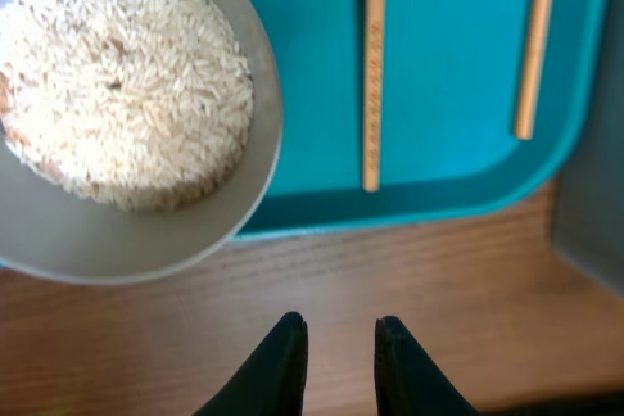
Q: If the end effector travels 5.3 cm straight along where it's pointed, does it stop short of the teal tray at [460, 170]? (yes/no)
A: Yes.
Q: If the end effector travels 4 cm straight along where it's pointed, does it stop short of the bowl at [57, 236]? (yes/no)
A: Yes.
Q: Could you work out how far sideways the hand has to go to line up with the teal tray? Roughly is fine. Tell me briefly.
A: Maybe 6 cm to the right.
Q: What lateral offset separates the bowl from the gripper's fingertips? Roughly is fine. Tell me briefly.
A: 10 cm to the left, more or less.
